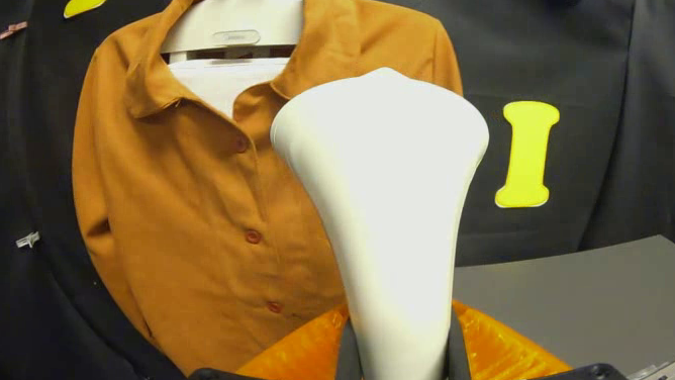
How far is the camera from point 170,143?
0.945 feet

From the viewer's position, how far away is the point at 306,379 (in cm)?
8.6

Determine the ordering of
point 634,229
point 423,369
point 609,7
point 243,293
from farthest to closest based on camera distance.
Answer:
point 634,229, point 609,7, point 243,293, point 423,369

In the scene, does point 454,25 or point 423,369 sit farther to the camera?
point 454,25

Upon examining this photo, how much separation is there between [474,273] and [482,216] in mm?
423

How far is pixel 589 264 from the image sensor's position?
0.41 metres

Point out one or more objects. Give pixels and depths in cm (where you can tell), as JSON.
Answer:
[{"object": "orange-brown button shirt", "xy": [196, 191], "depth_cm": 30.3}, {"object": "white hanger", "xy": [242, 14]}, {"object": "grey table", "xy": [610, 302], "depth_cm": 31.8}, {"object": "white garment steamer", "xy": [388, 211], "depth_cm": 11.0}]

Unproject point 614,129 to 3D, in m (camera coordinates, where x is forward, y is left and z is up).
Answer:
(0.723, -0.825, 0.197)

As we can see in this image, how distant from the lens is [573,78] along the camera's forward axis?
0.67 m

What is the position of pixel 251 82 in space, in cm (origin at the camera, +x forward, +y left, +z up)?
(27.3, 8.0, 10.6)

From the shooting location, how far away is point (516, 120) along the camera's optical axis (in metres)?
0.72

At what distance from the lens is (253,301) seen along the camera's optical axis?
334 mm

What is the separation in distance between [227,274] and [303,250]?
0.09 meters

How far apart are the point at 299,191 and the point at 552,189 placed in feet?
2.66

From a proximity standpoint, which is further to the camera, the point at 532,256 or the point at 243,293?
the point at 532,256

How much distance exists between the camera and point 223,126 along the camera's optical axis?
27.6 cm

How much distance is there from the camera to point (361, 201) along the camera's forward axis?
0.369ft

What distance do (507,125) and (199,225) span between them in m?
0.73
